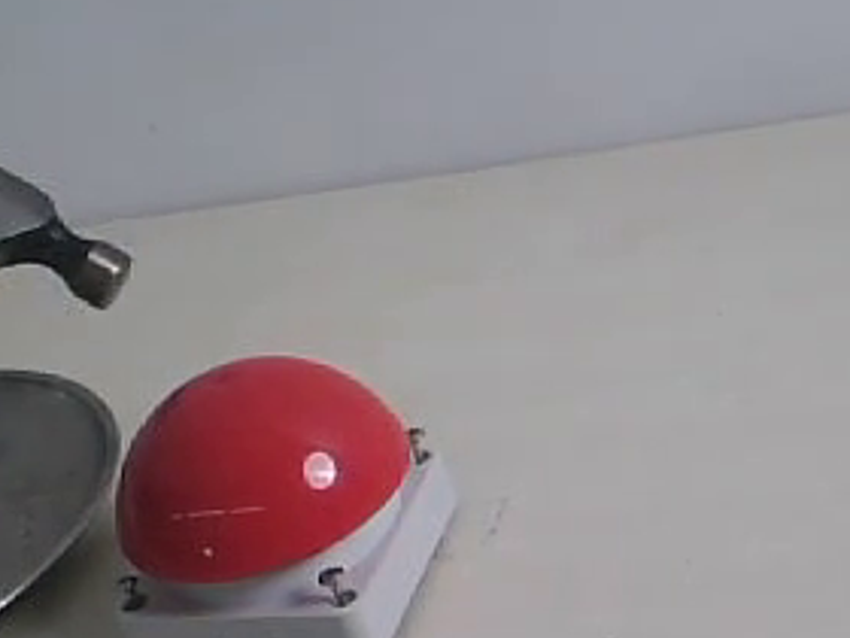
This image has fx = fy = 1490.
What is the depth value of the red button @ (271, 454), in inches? 17.2
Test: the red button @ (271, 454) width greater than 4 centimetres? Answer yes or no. Yes.
